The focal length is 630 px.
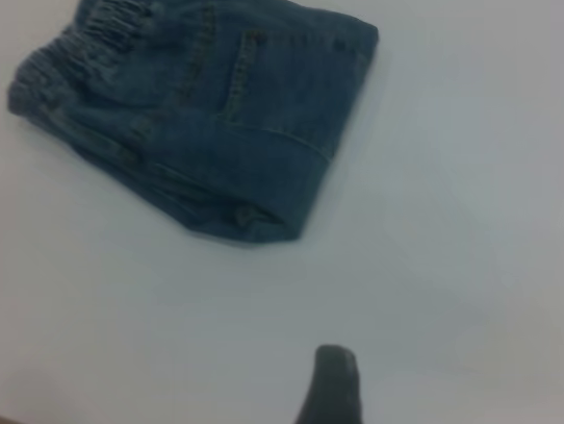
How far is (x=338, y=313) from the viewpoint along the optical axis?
45.6cm

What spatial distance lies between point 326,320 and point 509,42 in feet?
1.131

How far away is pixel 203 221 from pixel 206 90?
11.7 cm

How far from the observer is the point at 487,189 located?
51.6 centimetres

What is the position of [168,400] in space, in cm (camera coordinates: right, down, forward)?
(-7.6, 12.5, 42.1)

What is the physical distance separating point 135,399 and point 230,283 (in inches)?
4.05

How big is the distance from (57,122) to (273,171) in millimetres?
178

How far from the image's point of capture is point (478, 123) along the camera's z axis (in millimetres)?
554

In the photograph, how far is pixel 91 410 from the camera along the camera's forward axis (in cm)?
41.8

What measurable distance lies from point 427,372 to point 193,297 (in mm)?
173

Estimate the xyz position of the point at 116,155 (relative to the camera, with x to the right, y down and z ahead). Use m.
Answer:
(-0.129, -0.044, 0.494)

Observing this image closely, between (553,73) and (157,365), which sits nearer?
(157,365)

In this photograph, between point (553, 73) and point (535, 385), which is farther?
point (553, 73)

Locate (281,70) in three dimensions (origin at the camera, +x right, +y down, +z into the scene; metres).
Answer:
(0.000, -0.119, 0.534)

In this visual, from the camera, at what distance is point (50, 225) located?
0.489 m

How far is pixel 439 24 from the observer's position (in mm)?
630

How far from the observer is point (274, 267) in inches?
18.62

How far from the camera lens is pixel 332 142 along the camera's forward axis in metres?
0.510

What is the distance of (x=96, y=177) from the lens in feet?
1.665

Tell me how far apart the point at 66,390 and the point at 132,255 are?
106 mm
